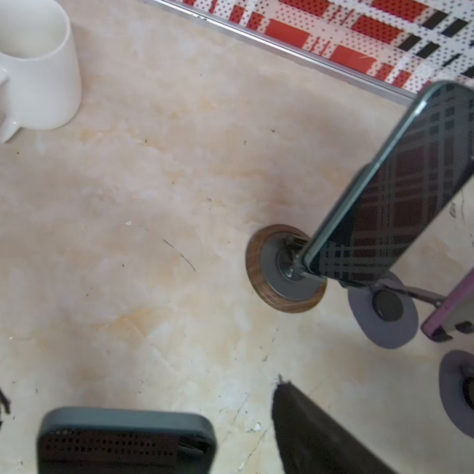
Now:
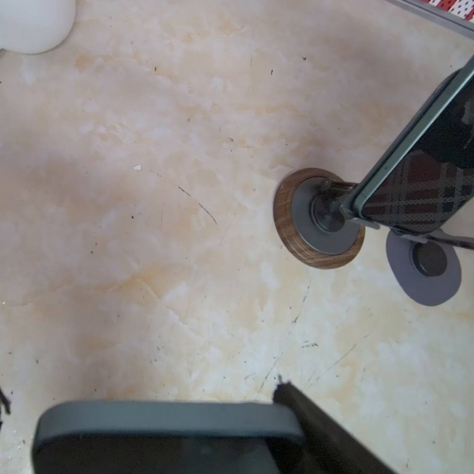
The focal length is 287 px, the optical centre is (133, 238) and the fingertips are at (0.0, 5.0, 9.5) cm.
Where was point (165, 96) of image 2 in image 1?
[153, 163]
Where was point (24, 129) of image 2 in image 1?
[35, 191]
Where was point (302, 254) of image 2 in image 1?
[270, 300]
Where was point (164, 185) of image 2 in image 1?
[150, 238]
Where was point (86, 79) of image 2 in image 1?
[88, 150]
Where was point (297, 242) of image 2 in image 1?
[266, 288]
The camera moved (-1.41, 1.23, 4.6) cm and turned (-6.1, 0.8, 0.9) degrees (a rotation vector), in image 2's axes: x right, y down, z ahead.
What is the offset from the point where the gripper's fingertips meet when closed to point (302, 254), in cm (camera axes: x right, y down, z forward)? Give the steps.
In image 1: (270, 300)
Lens distortion: small
Corrected for the turn = (270, 300) rotated by (6.1, -0.8, -0.9) degrees = (264, 266)
Shift in x = 264 − 302 = -38 px
Pixels from centre = 264 − 133 = 131 px
Depth = (focal length × move right − pixels from centre × move ahead) / shift = (287 × (-1.41) − 131 × 4.6) / (-38) = (-404.67 − 602.6) / (-38) = -1007.27 / (-38) = 26.5 cm
Right of the camera = (x − centre x) × depth / focal length = (302 − 133) × 26.5 / 287 = 15.6 cm
Down from the camera = (y − centre y) × depth / focal length = (254 − 238) × 26.5 / 287 = 1.5 cm
From the fingertips = (right, down, depth) − fingertips = (15.6, 1.5, 26.5) − (0.0, 5.0, 9.5) = (15.6, -3.5, 17.0) cm
Would closing now pinch that exact spot? no
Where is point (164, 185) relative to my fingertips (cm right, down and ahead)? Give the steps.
In image 1: (150, 238)
Lens distortion: small, but non-square pixels can throw off triangulation
Depth by eye ≈ 26.2 cm
Right of the camera ≈ 2.8 cm
Down from the camera ≈ -4.5 cm
From the fingertips = (right, down, depth) − fingertips = (2.8, -4.5, 26.2) − (0.0, 5.0, 9.5) = (2.8, -9.5, 16.7) cm
Would closing now pinch that exact spot? no
